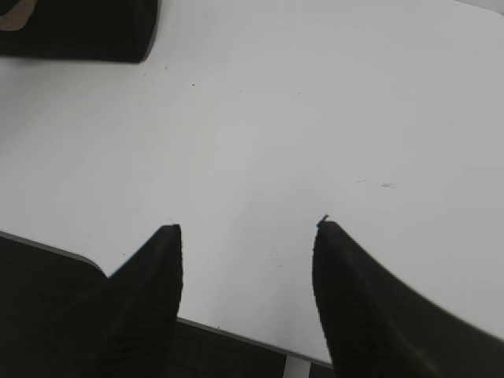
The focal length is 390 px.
<question>Quick one: fingertip distance to the black bag seen at 64,29 in cm? Return JSON.</question>
<answer>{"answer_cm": 38.8}</answer>
